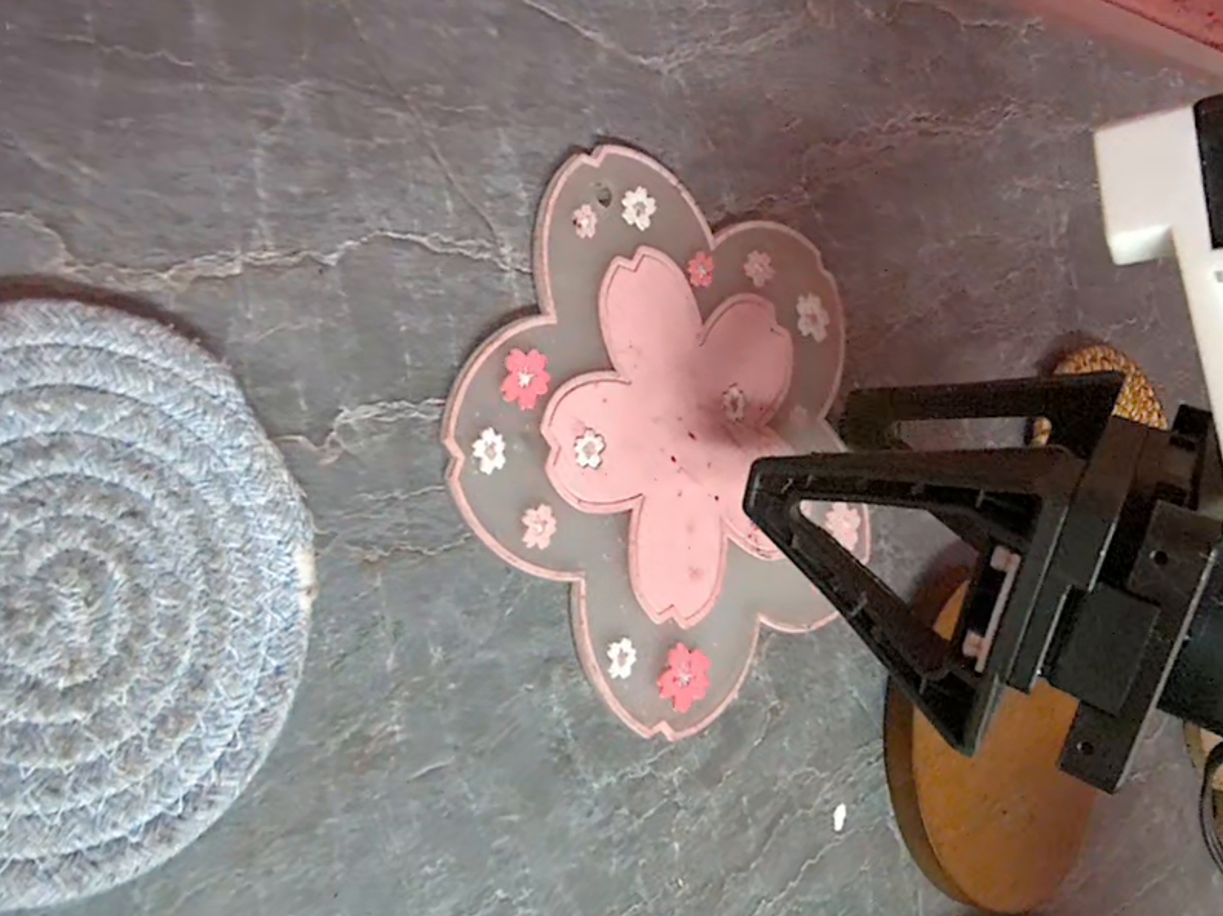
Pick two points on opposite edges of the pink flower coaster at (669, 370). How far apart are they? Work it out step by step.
Real span ~ 14.2 cm
Edge pixels: (576, 643), (774, 224)
Span in the image = sqrt((774 - 576)**2 + (643 - 224)**2) = 463 px
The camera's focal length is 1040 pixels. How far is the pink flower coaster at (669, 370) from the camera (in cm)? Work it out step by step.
Depth = focal length * real span / span in the image = 1040 * 14.2 / 463 = 31.9 cm
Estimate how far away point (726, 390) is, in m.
0.313
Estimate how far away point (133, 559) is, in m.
0.211
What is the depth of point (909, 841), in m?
0.336
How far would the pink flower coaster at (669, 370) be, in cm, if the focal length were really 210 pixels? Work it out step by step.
Depth = focal length * real span / span in the image = 210 * 14.2 / 463 = 6.4 cm
